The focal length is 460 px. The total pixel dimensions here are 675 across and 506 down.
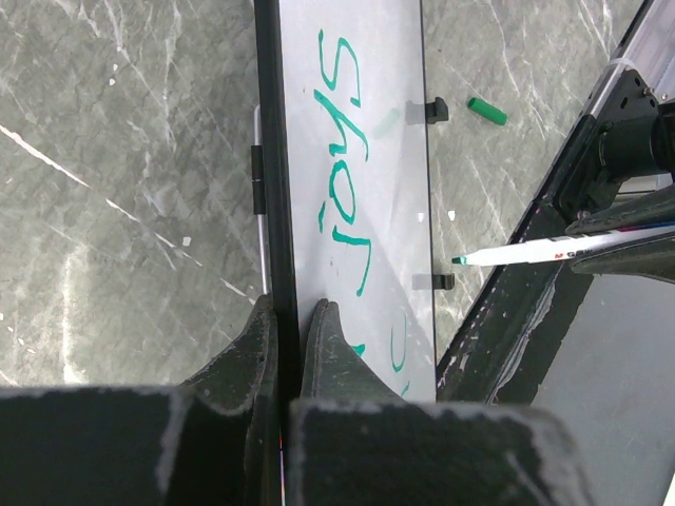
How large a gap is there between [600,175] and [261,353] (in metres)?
0.525

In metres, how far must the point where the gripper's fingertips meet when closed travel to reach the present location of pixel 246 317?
0.217

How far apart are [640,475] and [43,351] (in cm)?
67.1

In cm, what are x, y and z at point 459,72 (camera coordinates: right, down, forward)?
(11.6, -17.2, 43.7)

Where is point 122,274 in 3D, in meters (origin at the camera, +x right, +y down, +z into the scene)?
(-0.152, 0.015, 0.316)

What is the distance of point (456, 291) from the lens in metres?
0.442

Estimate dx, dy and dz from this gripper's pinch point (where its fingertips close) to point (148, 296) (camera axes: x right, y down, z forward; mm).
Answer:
(-126, 13, 174)

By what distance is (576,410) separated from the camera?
0.516 m

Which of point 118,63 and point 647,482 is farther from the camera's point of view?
point 647,482

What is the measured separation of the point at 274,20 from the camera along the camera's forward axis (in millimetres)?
121

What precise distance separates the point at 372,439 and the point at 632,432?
0.670m

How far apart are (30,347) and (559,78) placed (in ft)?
1.792

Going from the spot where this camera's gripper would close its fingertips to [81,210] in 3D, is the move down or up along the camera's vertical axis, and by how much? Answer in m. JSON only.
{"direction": "up", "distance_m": 0.048}

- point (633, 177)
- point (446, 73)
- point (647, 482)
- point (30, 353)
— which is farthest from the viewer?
point (647, 482)

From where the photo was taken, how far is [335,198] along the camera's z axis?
0.163 m

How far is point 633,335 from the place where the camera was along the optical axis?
0.556 m

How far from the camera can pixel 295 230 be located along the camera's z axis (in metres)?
0.126

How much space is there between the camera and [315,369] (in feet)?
0.292

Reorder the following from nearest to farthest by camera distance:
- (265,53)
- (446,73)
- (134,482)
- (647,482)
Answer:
1. (134,482)
2. (265,53)
3. (446,73)
4. (647,482)

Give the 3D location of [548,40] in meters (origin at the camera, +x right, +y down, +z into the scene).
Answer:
(0.223, -0.225, 0.486)

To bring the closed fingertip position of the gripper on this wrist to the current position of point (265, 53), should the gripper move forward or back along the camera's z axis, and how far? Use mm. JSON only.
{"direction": "back", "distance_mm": 28}

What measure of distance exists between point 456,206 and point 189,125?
252 mm

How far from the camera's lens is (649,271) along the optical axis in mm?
193

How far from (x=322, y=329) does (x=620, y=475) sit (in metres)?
0.613

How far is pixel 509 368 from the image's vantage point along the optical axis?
1.542ft

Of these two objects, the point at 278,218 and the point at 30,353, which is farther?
the point at 30,353

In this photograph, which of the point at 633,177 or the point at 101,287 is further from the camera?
the point at 633,177
